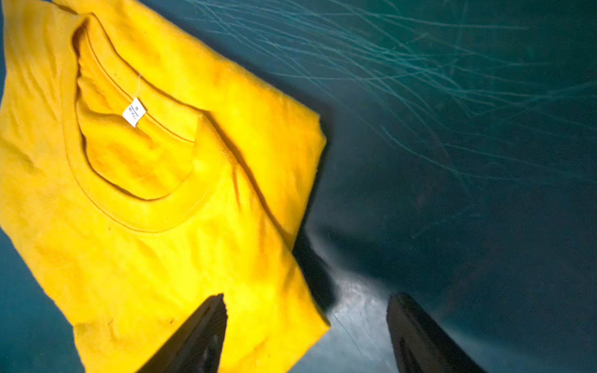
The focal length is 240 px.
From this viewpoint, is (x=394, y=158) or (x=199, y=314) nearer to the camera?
(x=199, y=314)

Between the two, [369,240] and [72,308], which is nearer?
[369,240]

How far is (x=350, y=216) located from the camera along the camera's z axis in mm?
124

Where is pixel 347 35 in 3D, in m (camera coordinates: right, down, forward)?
(0.025, -0.073, 0.121)

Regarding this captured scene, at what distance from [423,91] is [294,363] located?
15.4cm

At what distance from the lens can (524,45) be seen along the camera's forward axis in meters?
0.096

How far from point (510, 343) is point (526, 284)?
0.025 m

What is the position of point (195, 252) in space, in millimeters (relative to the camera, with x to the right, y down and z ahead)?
(-64, 38, 148)

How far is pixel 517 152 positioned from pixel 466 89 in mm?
33

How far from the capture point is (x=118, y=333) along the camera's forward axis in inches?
7.31

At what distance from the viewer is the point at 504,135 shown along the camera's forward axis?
10.0cm

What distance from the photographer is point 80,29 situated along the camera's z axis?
0.566 ft

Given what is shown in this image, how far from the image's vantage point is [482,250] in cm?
10.4

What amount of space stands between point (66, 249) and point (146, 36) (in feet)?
0.598

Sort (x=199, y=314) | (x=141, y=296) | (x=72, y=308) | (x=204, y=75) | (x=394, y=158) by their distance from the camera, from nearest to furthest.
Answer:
(x=199, y=314)
(x=394, y=158)
(x=204, y=75)
(x=141, y=296)
(x=72, y=308)

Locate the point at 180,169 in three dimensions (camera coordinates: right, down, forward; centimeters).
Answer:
(-7.5, -1.0, 15.0)

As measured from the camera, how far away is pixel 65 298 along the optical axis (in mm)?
210

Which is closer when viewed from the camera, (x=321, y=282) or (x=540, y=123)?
(x=540, y=123)

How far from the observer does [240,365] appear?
0.459 ft

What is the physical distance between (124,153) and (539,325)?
0.813 feet

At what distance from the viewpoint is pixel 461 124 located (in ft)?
0.345

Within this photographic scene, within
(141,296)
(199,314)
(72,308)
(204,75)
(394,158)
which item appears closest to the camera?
(199,314)

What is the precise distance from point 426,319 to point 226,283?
4.20 inches
